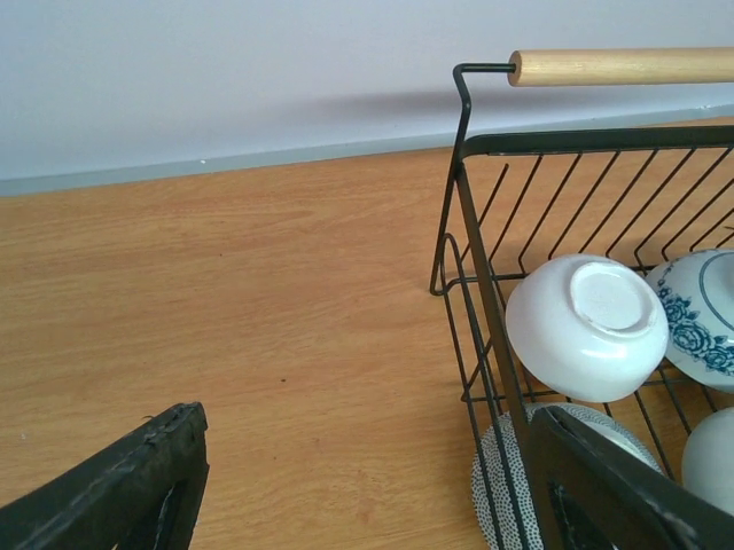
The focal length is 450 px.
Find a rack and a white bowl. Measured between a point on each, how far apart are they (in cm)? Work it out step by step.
Rack: pixel (621, 65), depth: about 23.9 cm
White bowl: pixel (587, 323), depth: about 28.9 cm
Gap across the image: about 14.4 cm
Depth gap = 28.9 - 23.9 = 5.0 cm
Straight-line distance = sqrt(gap across the image^2 + depth gap^2) = sqrt(14.4^2 + 5.0^2) = 15.2 cm
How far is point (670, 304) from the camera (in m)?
0.327
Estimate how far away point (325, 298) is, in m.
0.377
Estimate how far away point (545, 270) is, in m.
0.324
